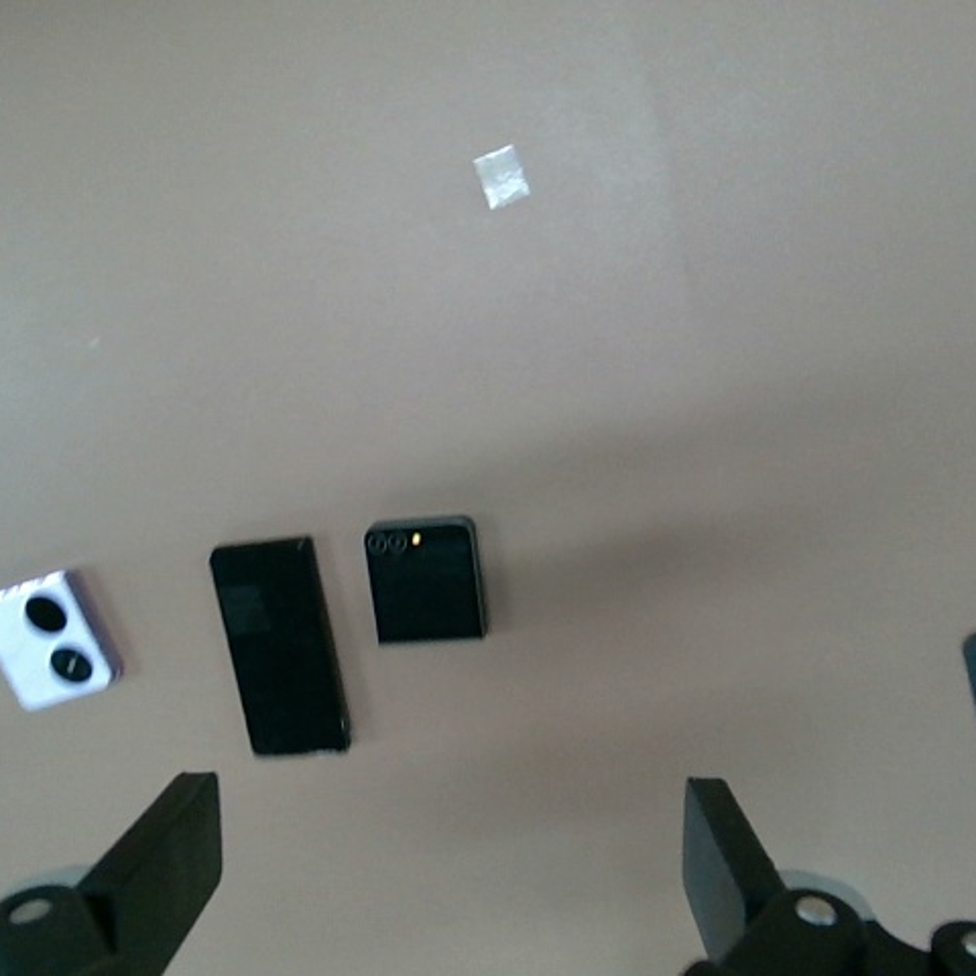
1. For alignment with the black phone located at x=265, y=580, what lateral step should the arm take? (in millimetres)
151 to the left
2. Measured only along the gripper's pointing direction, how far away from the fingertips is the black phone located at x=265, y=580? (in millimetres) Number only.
362
